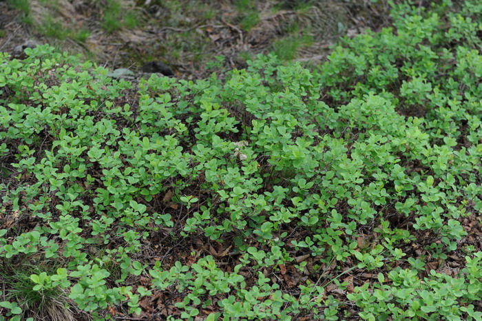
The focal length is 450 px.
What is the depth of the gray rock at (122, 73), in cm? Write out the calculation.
Edge pixels: (107, 74), (134, 74)
Real size ≈ 29.4 cm
Size in pixels = 134 − 107 = 27 px
Distance = focal length × real size / size in pixels = 450 × 29.4 / 27 = 490.0 cm
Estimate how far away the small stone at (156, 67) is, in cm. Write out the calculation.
Edge pixels: (142, 67), (174, 73)
Real size ≈ 36.9 cm
Size in pixels = √((174 − 142)² + (73 − 67)²) = 33 px
Distance = focal length × real size / size in pixels = 450 × 36.9 / 33 = 503.2 cm
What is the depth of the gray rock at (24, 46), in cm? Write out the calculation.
Edge pixels: (14, 54), (37, 41)
Real size ≈ 28.6 cm
Size in pixels = √((37 − 14)² + (54 − 41)²) = 26 px
Distance = focal length × real size / size in pixels = 450 × 28.6 / 26 = 495.0 cm
